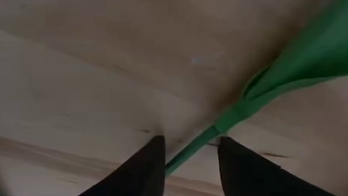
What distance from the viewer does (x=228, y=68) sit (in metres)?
0.087

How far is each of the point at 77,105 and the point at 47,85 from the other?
0.012m

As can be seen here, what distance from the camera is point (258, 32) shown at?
3.21 inches

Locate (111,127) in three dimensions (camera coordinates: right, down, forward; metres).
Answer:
(-0.024, 0.011, 0.093)

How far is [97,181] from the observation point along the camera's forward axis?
0.107 meters

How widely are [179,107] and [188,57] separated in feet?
0.066

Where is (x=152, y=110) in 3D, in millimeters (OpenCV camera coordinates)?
(-8, 5, 93)

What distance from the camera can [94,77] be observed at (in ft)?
0.270

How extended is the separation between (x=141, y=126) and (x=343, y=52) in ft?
0.231

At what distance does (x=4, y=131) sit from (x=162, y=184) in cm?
6.2

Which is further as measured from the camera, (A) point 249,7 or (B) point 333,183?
(B) point 333,183

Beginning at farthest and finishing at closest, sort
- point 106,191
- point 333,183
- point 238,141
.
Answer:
point 333,183 → point 238,141 → point 106,191

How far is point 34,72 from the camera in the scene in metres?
0.079

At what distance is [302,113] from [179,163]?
0.054 metres

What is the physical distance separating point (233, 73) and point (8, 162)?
0.094m

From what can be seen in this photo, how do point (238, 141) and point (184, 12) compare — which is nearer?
point (184, 12)

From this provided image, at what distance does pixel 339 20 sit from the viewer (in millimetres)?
68

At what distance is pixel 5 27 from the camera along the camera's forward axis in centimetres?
7.1

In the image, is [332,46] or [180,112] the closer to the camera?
[332,46]

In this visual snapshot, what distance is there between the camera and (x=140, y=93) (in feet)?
0.287

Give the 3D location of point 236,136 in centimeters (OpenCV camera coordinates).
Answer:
(2.6, 1.6, 10.4)

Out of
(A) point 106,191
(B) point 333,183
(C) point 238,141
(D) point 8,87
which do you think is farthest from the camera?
(B) point 333,183

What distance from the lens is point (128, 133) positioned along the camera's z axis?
95 millimetres
